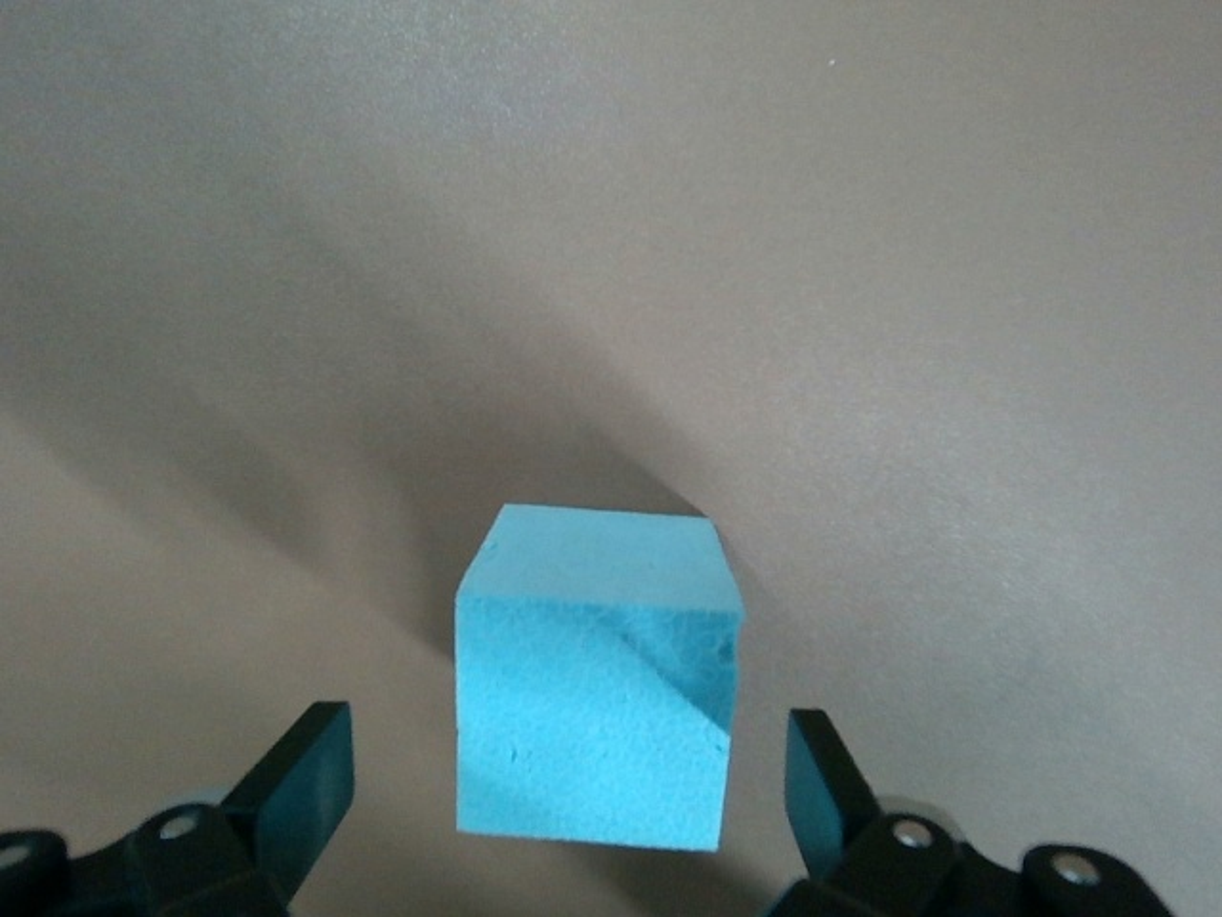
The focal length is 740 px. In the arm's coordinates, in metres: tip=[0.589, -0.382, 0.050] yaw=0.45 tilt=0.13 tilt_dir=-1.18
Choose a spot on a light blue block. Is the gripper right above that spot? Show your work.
Light blue block: pixel (596, 698)
Going straight down, the gripper lands at: (570, 746)
Gap right in the picture ~ 0.007 m
Gap up in the picture ~ 0.014 m
Picture right, in the arm's axes = (cos(yaw), sin(yaw)) = (cos(0.45), sin(0.45)) = (0.900, 0.435)
Picture up, in the arm's axes = (-sin(yaw), cos(yaw)) = (-0.435, 0.900)
Move = gap right * picture right + gap up * picture up = 0.007 * (0.900, 0.435) + 0.014 * (-0.435, 0.900) = (0.000, 0.016) m
Target = tip + move = (0.589, -0.382) + (0.000, 0.016) = (0.589, -0.366) m
Length of the move = sqrt(0.000**2 + 0.016**2) = 0.016 m
Lined up (within 0.02 m)? 0.016 < 0.02, so yes
